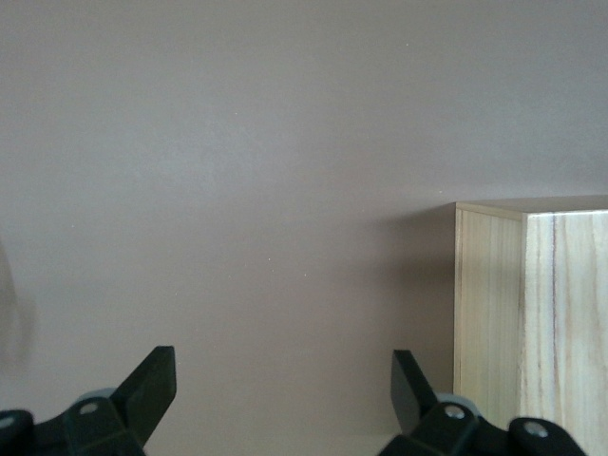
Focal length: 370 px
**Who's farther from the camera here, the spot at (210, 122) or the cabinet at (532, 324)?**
The spot at (210, 122)

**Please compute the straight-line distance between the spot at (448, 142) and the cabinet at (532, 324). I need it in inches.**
12.2 inches

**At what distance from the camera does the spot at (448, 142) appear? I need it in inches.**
23.4 inches

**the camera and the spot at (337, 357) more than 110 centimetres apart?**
No

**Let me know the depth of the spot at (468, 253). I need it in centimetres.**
56.4 centimetres

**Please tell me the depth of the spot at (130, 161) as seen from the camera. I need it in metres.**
0.620 metres

